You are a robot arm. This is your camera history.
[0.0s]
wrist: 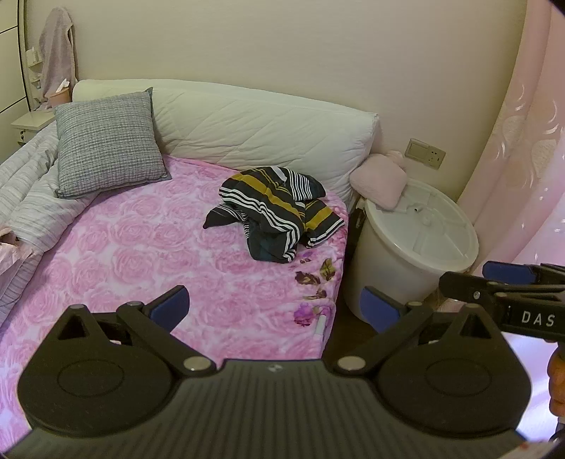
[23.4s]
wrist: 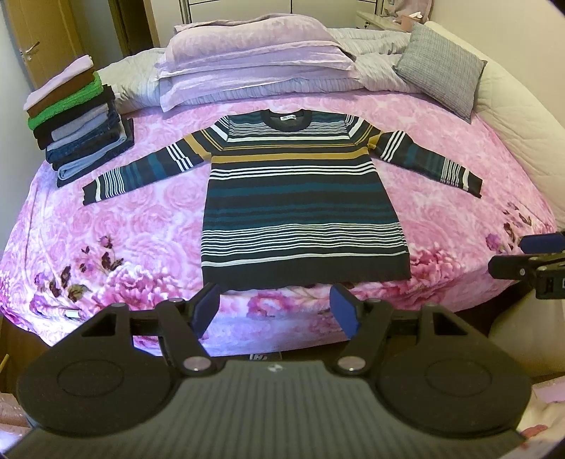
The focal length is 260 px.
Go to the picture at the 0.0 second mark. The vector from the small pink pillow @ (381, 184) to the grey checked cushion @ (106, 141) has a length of 91.0 cm.
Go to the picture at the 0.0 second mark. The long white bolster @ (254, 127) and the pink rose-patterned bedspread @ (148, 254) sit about 51.7 cm from each other.
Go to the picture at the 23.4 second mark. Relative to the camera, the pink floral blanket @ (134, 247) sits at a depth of 58.3 cm.
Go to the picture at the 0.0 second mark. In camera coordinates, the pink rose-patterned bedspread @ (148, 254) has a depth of 64.2 cm.
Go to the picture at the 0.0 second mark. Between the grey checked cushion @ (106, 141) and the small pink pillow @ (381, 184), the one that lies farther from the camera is the small pink pillow.
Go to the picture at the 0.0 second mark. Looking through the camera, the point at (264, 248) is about 64.9 cm away.
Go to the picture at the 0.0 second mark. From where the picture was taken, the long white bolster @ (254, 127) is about 82.9 cm away.
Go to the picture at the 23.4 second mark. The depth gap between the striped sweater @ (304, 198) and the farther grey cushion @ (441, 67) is 17.7 cm.
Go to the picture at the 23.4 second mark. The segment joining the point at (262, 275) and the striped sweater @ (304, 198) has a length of 22.7 cm.
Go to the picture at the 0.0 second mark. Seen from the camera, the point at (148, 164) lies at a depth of 77.8 cm.
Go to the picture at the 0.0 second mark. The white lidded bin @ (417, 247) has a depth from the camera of 75.2 cm.
